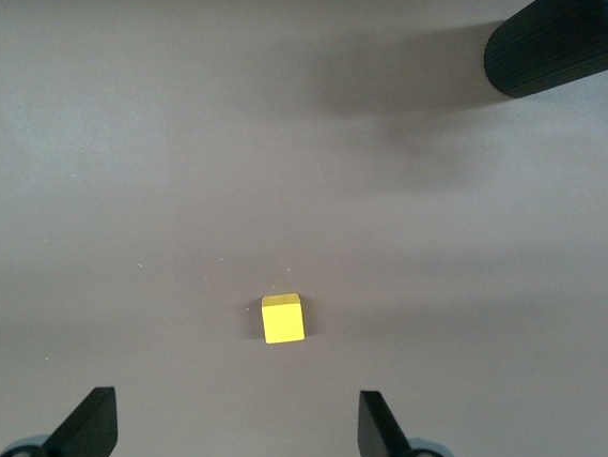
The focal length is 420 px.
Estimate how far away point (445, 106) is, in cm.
52.2
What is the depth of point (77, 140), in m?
0.53
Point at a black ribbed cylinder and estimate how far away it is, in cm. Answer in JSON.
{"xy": [549, 45], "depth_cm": 39.0}
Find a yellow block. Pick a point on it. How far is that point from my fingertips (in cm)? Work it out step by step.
Where the fingertips would meet: pixel (241, 400), depth ≈ 16.4 cm
Yellow block: pixel (281, 309), depth ≈ 51.7 cm
Ahead = object depth - fingertip depth = 51.7 - 16.4 = 35.3 cm
Right of the fingertips ≈ 2.7 cm
Down from the fingertips ≈ 1.5 cm
Total distance = sqrt(ahead^2 + right^2 + down^2) = sqrt(35.3^2 + 2.7^2 + 1.5^2) = 35.4 cm
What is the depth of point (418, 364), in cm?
58.4
